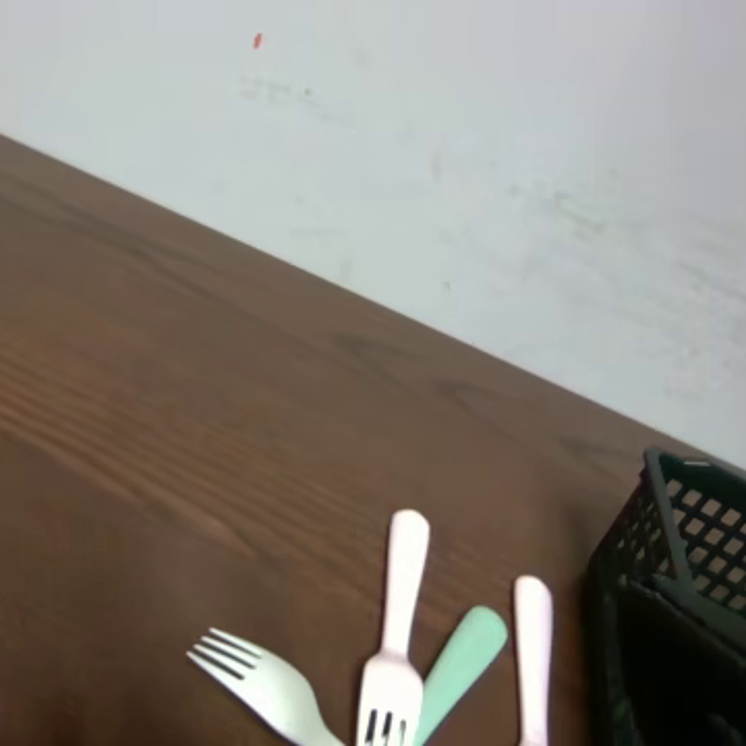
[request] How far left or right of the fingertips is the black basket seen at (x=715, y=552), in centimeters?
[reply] I'd say 24.0 centimeters right.
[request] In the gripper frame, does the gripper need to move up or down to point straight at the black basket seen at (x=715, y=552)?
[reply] Move down.
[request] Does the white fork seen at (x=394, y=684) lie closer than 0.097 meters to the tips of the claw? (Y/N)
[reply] N.
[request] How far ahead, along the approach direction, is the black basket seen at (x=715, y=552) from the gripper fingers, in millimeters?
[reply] That'd be 227 millimeters.
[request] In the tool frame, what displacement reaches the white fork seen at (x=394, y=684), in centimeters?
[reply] Move the gripper 4.5 centimeters right, 18.5 centimeters down and 13.8 centimeters forward.
